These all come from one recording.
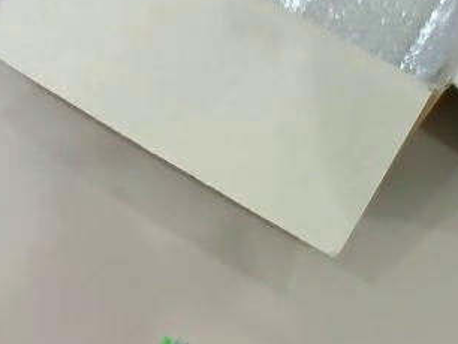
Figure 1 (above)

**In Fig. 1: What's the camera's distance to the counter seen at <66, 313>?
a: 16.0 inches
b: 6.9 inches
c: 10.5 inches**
a: 16.0 inches

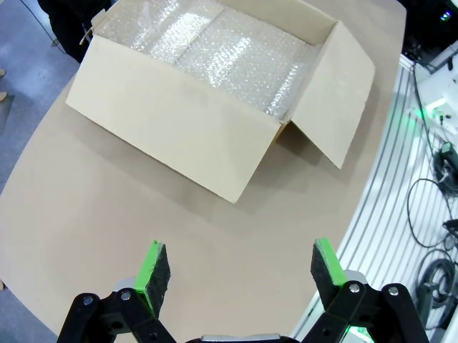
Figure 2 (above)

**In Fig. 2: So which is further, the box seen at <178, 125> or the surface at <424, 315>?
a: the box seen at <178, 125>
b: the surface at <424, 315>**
b: the surface at <424, 315>

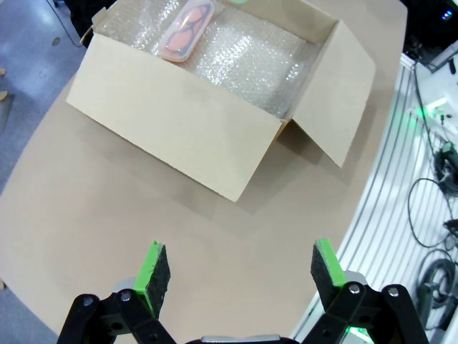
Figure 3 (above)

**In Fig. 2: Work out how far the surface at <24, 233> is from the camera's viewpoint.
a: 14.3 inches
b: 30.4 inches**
a: 14.3 inches

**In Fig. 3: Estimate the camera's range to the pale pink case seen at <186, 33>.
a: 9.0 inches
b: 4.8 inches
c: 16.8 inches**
c: 16.8 inches

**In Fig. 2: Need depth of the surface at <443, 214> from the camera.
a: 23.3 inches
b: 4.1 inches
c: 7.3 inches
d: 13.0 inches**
a: 23.3 inches

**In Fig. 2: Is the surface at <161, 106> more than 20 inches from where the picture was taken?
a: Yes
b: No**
b: No

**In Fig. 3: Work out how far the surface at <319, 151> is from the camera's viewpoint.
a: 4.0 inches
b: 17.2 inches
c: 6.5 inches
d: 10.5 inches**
b: 17.2 inches

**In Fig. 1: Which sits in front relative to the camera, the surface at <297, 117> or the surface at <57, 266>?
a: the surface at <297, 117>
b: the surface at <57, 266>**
a: the surface at <297, 117>

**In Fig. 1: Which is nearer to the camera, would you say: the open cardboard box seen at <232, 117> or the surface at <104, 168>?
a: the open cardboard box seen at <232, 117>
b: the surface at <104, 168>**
a: the open cardboard box seen at <232, 117>

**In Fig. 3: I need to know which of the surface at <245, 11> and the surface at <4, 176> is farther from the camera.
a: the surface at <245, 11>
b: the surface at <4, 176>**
b: the surface at <4, 176>

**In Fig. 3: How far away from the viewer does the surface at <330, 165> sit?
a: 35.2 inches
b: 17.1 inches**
b: 17.1 inches

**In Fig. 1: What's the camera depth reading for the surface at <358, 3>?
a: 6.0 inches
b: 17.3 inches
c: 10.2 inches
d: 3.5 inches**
b: 17.3 inches

